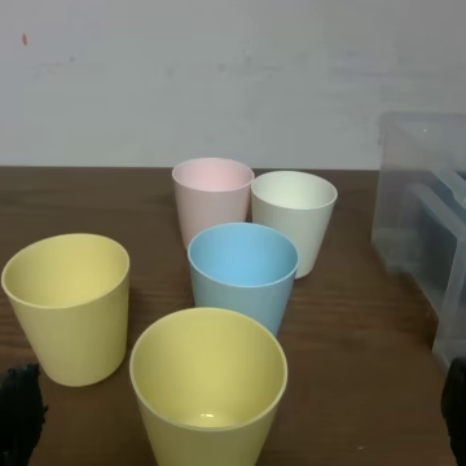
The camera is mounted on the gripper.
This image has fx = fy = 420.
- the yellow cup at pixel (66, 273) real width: 6.5cm
